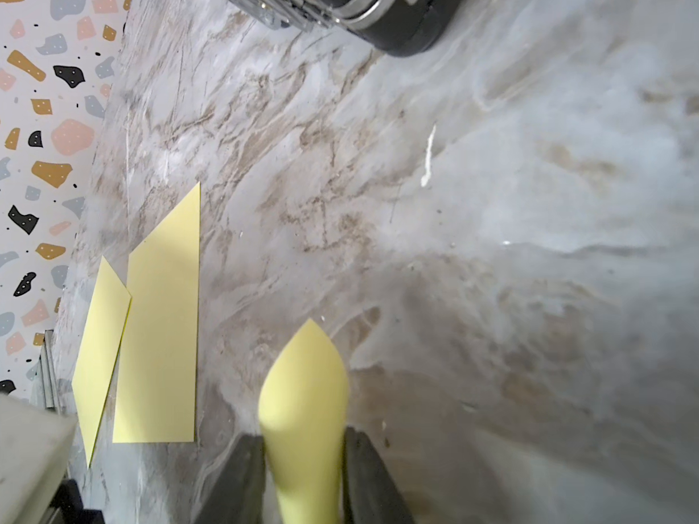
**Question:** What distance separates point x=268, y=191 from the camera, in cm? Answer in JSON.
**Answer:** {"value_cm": 18.2}

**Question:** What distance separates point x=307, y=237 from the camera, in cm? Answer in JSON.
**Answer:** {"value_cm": 15.6}

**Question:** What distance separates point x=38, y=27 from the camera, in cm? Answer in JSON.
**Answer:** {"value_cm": 51.4}

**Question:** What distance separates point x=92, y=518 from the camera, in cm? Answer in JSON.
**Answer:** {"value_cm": 15.1}

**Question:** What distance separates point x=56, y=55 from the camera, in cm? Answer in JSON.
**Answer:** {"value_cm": 53.6}

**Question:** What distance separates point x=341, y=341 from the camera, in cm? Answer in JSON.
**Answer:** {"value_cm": 13.6}

